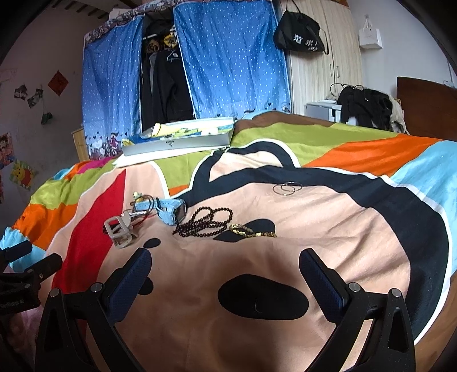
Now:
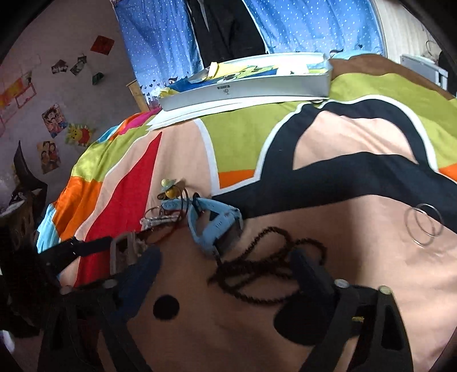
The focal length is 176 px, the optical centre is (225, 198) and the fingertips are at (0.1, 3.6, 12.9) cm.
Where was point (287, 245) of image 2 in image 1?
[211, 212]
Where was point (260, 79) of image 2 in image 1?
[190, 138]
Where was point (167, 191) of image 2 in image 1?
[137, 199]
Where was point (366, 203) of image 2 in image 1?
[248, 186]
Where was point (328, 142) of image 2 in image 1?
[227, 166]
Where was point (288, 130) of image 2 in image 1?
[206, 164]
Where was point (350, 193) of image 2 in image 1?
[240, 185]
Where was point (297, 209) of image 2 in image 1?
[214, 197]
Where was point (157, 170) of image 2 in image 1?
[127, 190]
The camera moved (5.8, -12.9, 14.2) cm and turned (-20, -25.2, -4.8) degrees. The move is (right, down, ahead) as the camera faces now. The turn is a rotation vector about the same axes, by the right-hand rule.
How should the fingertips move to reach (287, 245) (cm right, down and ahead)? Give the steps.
In image 1: (211, 212)
Lens distortion: small
Without the rotation = (211, 212) rotated by (20, 25.2, 4.8) degrees = (295, 149)
Shift in y = 149 − 245 = -96 px
Pixels from centre = 149 − 198 = -49 px
Depth = (focal length × move down − pixels from centre × move ahead) / shift = (176 × (-12.9) − (-49) × 14.2) / (-96) = (-2270.4 − (-695.8)) / (-96) = -1574.6 / (-96) = 16.4 cm
Right of the camera ≈ 6.2 cm
Down from the camera ≈ 4.7 cm
From the fingertips = (right, down, depth) − fingertips = (6.2, 4.7, 16.4) − (0.1, 3.6, 12.9) = (6.1, 1.1, 3.5) cm
Is that point where the fingertips would close? no
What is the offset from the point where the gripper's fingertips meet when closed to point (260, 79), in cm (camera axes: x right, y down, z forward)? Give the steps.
In image 1: (190, 138)
Lens distortion: too large to triangulate
Depth ≈ 20.5 cm
Right of the camera ≈ 4.9 cm
Down from the camera ≈ -16.9 cm
From the fingertips = (right, down, depth) − fingertips = (4.9, -16.9, 20.5) − (0.1, 3.6, 12.9) = (4.8, -20.5, 7.6) cm
Is that point where the fingertips would close? no
